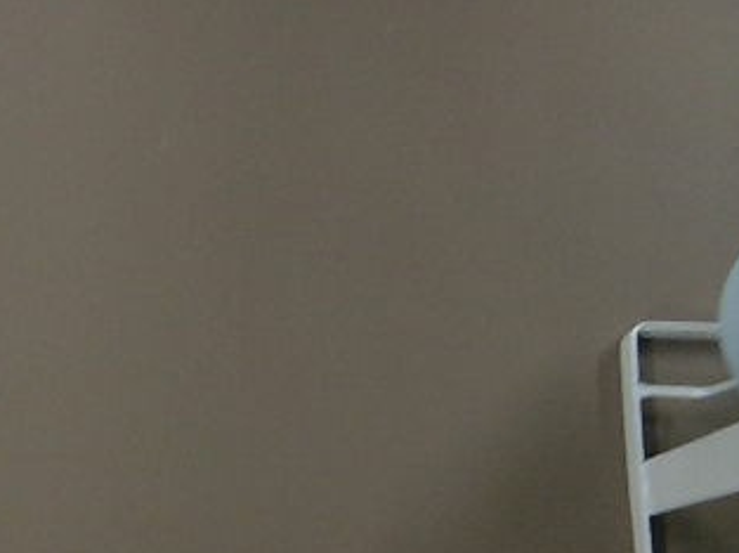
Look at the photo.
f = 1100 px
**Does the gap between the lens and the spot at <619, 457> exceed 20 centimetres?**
yes

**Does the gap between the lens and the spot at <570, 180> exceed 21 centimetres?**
yes

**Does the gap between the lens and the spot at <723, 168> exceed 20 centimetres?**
yes

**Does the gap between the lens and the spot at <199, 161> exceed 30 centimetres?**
yes

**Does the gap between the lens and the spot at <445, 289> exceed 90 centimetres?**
no

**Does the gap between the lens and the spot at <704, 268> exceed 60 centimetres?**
no

